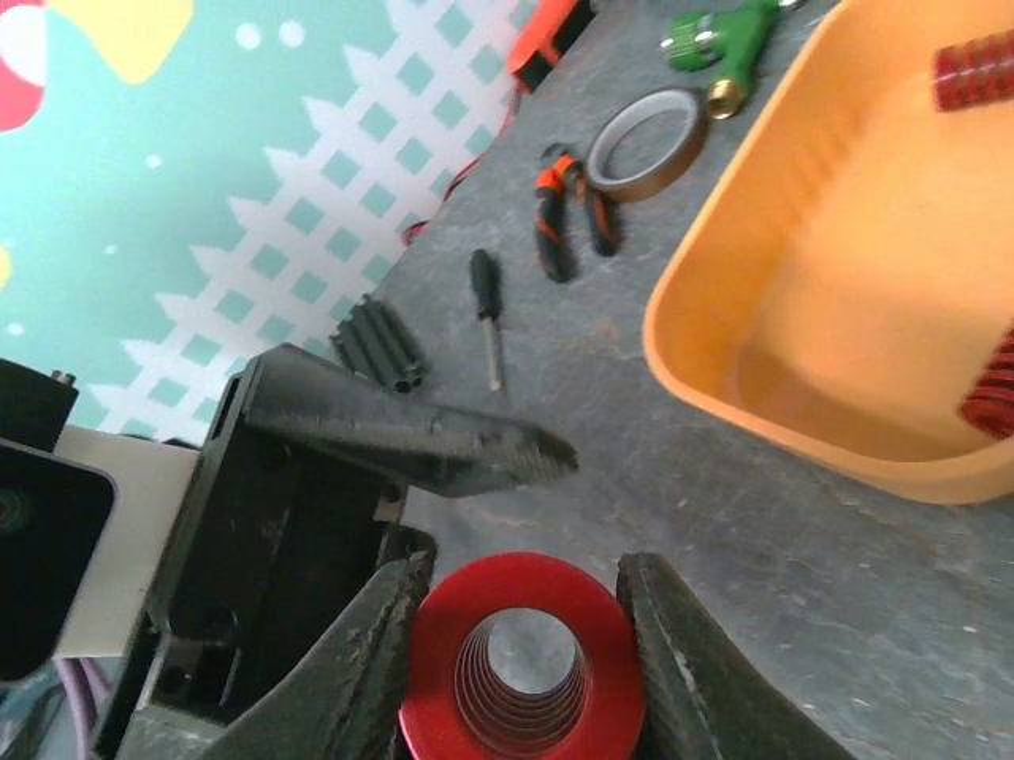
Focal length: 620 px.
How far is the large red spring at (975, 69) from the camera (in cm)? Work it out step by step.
True size ≈ 2.8 cm
Opposite edges: (969, 42), (984, 103)
Size in pixels = √((984 − 969)² + (103 − 42)²) = 63 px
Distance = focal length × true size / size in pixels = 620 × 2.8 / 63 = 27.6 cm
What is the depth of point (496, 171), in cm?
57.9
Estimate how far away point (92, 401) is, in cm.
62.0
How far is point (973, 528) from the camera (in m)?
0.23
